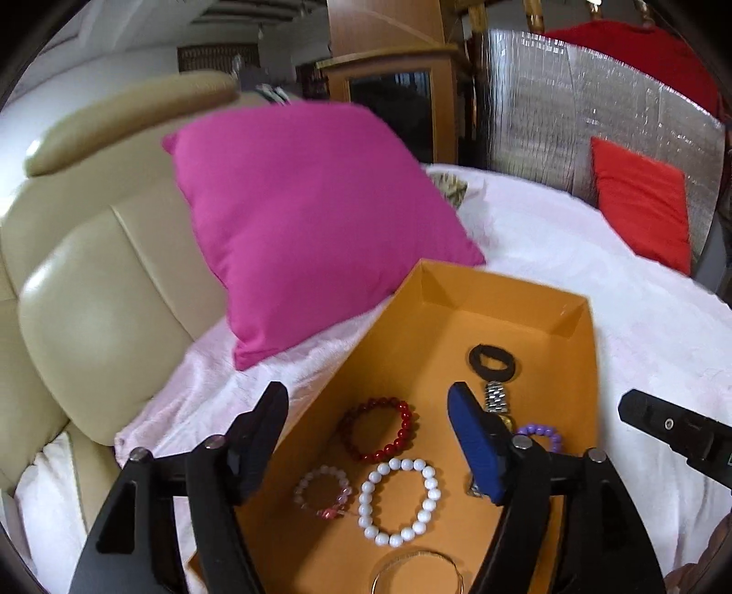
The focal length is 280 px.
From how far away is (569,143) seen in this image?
0.618 metres

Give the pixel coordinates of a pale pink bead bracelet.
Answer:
(323, 492)

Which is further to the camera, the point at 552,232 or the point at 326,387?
the point at 552,232

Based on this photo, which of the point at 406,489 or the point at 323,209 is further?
the point at 323,209

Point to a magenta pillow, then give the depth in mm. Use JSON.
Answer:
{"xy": [298, 219], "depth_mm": 267}

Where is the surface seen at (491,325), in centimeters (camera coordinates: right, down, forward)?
(14.3, 1.4, 29.7)

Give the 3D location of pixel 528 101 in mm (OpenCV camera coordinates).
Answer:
(535, -695, 605)

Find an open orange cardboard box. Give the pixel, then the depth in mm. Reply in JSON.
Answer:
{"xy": [463, 320], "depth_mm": 310}

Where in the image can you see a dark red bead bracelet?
(375, 428)

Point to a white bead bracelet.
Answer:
(399, 502)

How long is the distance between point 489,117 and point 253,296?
3.147 ft

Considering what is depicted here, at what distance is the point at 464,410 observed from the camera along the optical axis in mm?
94

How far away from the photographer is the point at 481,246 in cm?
49.3

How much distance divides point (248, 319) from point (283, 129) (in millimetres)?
239

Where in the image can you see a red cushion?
(641,201)

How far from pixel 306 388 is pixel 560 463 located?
0.761 feet

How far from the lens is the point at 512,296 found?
0.903 ft

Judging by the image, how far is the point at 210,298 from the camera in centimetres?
32.5

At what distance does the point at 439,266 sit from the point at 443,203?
6.07 inches

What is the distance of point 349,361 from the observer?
0.218 m

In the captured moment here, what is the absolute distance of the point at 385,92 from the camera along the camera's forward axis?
25.91 inches

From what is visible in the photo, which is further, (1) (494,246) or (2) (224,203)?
(1) (494,246)

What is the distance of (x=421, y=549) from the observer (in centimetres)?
13.9
